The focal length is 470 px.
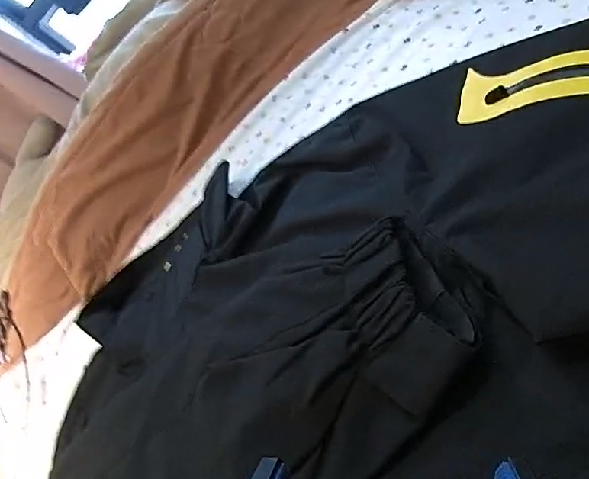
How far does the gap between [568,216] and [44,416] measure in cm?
68.5

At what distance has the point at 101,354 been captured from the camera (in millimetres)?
457

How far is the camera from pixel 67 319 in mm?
628

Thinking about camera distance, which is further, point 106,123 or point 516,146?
point 106,123

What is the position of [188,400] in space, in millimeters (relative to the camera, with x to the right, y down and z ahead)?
(-72, 100, 289)

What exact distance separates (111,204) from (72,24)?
164.5cm

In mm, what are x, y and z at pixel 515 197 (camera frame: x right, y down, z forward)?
(90, -20, 180)

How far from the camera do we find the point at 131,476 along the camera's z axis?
299 mm

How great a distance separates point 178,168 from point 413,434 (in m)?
0.530

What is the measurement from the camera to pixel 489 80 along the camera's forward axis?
25.5 centimetres

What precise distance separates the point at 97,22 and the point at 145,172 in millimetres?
1459

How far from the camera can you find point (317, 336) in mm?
214

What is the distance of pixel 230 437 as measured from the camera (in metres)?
0.234

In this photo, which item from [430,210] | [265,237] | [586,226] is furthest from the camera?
[265,237]

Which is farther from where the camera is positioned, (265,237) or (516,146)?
(265,237)

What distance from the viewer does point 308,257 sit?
276mm

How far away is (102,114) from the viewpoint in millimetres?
631

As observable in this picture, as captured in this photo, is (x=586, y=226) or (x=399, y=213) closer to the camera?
(x=586, y=226)

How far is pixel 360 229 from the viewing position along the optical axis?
0.258 metres

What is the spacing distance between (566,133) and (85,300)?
2.046 ft

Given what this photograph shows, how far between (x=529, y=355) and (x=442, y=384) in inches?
1.28

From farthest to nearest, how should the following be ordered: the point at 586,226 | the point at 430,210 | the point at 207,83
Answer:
1. the point at 207,83
2. the point at 430,210
3. the point at 586,226

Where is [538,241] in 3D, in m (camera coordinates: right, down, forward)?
(0.088, -0.002, 0.156)
